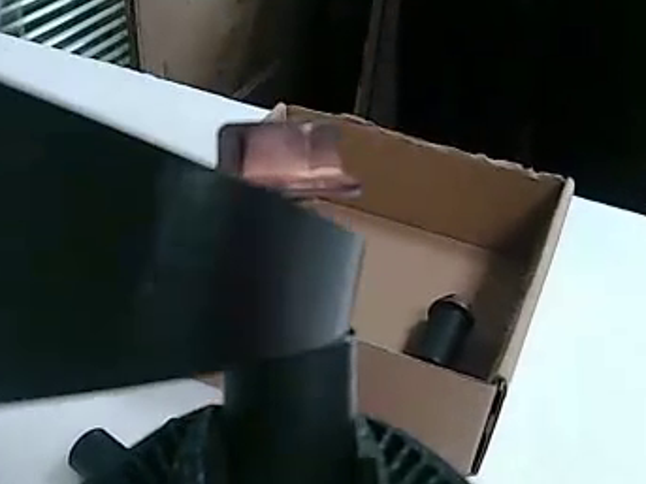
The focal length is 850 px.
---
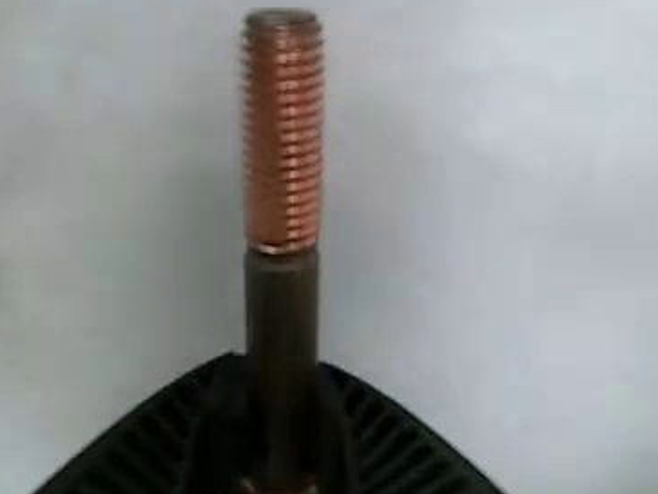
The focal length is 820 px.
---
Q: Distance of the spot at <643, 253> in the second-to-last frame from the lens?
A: 46.5 cm
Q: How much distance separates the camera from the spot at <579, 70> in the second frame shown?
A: 10.8 cm
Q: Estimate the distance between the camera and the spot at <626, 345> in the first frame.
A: 40.2 cm
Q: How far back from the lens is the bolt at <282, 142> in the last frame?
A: 9.7 cm
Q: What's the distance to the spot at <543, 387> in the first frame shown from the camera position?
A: 37.4 cm
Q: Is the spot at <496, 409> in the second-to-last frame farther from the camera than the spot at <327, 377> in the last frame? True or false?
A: True
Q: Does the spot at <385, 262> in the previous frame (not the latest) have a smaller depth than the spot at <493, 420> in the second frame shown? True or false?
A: False
